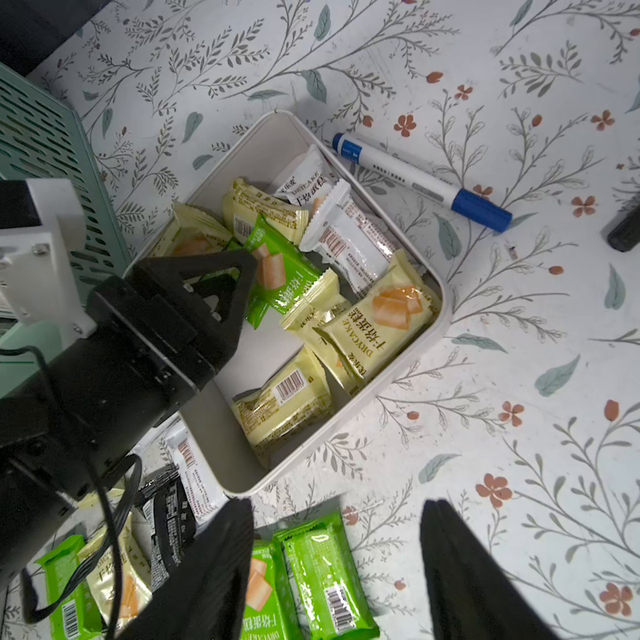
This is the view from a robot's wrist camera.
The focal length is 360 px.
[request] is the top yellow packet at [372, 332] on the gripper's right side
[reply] yes
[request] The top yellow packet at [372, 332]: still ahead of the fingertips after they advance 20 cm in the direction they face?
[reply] no
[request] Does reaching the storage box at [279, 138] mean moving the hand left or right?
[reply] left
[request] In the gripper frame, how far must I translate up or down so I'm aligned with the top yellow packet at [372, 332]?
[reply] 0.024 m down
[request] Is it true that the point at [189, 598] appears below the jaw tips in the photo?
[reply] yes
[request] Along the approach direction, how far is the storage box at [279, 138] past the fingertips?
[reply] 0.237 m
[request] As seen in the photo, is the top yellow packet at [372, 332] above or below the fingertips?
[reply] above
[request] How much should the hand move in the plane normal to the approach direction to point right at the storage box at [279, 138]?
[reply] 0.049 m left; 0.077 m up
